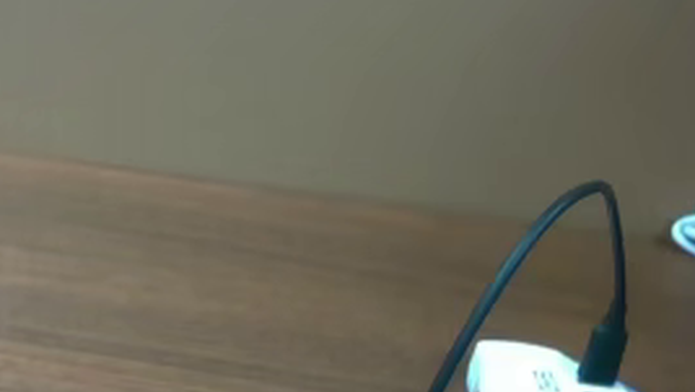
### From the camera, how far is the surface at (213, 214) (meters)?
0.58

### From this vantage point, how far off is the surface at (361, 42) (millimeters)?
602

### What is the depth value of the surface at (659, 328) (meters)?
0.54

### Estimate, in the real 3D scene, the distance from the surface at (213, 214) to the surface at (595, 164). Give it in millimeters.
286

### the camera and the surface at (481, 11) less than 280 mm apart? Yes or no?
no

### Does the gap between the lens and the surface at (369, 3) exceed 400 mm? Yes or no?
yes

